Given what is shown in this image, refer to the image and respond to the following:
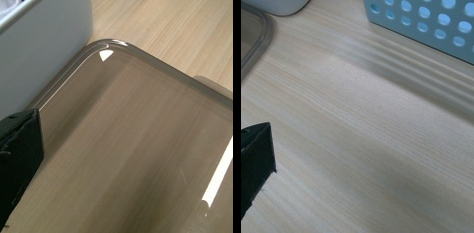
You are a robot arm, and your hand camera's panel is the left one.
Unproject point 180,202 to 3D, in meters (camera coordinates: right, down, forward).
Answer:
(0.045, 0.061, 0.146)

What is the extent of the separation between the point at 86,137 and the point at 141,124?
0.044m

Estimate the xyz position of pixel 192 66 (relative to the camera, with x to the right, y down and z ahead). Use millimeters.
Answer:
(70, -46, 189)

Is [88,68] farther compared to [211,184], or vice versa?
[88,68]

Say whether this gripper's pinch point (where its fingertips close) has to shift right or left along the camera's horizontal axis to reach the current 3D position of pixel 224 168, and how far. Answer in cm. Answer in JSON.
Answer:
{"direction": "right", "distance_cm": 6.4}

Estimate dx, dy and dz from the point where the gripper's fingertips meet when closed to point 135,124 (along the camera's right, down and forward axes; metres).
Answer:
(-0.002, -0.001, 0.057)

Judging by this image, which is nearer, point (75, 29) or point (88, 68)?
point (75, 29)

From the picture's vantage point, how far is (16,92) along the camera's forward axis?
0.503 feet

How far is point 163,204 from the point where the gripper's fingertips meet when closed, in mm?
65

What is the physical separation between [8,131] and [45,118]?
103 mm

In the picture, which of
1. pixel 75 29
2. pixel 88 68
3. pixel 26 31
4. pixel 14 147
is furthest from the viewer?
pixel 88 68

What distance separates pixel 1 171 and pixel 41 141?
0.025 m

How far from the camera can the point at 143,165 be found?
0.157m

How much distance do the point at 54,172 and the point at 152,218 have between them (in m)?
0.076

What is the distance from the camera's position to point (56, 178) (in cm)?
15.6

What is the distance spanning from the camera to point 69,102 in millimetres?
179

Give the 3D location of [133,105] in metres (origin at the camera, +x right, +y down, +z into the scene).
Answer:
(0.014, -0.009, 0.176)

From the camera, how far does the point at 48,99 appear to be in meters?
0.179

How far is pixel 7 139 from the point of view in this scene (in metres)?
0.071

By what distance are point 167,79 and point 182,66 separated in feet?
0.067

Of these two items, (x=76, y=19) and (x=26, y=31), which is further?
(x=76, y=19)

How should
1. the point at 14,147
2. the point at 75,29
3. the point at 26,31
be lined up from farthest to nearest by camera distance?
1. the point at 75,29
2. the point at 26,31
3. the point at 14,147

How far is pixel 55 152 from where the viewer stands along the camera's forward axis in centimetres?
16.3

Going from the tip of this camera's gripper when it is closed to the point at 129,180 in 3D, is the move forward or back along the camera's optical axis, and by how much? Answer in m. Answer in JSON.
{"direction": "forward", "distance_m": 0.040}

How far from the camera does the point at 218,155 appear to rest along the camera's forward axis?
0.514 feet

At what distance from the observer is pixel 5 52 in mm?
125

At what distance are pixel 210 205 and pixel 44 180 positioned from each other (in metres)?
0.120
